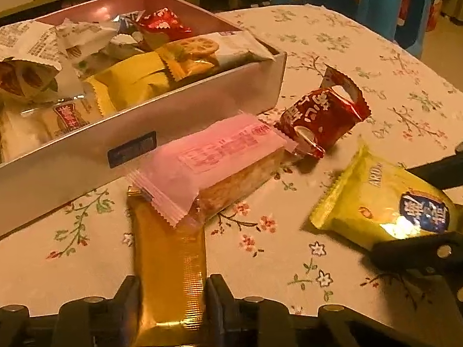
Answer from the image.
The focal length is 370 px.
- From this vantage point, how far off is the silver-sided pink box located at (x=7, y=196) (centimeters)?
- The range from the camera to the silver-sided pink box located at (x=7, y=196) is 18.1 centimeters.
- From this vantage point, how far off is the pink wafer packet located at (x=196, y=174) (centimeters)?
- The range from the camera to the pink wafer packet located at (x=196, y=174) is 17.9 centimeters.
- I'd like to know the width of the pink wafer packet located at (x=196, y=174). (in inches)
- The pink wafer packet located at (x=196, y=174) measures 1.7 inches across.
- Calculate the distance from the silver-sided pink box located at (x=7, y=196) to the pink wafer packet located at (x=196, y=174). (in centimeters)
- The actual distance between the silver-sided pink box located at (x=7, y=196) and the pink wafer packet located at (x=196, y=174) is close to 10.0 centimeters.
